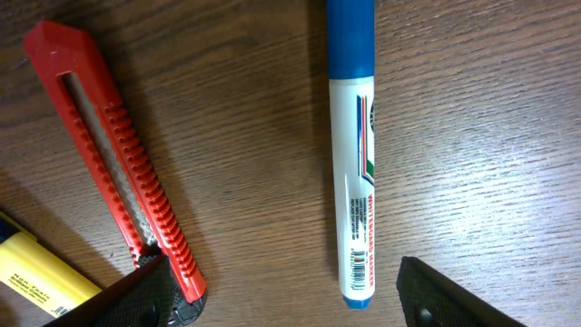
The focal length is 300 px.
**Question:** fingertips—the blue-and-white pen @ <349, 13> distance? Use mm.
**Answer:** 82mm in a straight line.

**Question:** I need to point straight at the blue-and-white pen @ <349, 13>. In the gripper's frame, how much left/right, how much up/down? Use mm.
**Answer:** Move 19mm right and 75mm up.

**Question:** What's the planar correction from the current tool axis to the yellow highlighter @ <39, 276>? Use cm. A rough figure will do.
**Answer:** The gripper should go 12cm left and 4cm down.

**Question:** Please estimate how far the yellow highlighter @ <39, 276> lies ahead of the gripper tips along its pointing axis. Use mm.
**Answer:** Around 34mm forward.

